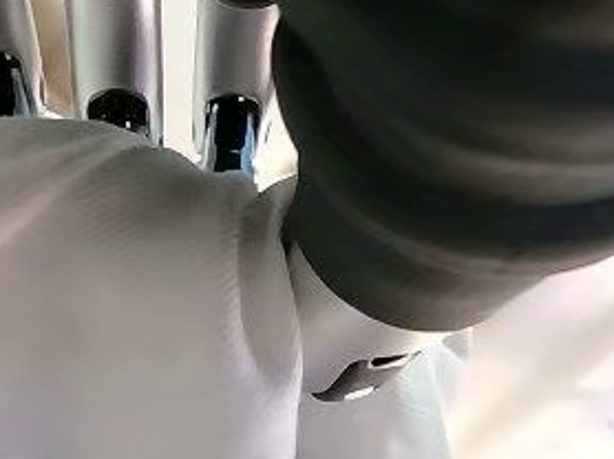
[request] Which has the lower depth value, pixel <32, 162> or pixel <608, 7>?
[reply] Pixel <608, 7>.
[request] What distance is there between pixel <257, 18> and pixel <305, 257>?
[reply] Around 0.041 m.
[request] Depth comparison between pixel <257, 18> and pixel <473, 206>: which is farther?
[reply] Pixel <257, 18>.
[request] Depth estimate for pixel <500, 226>, please.
[reply] Around 0.065 m.
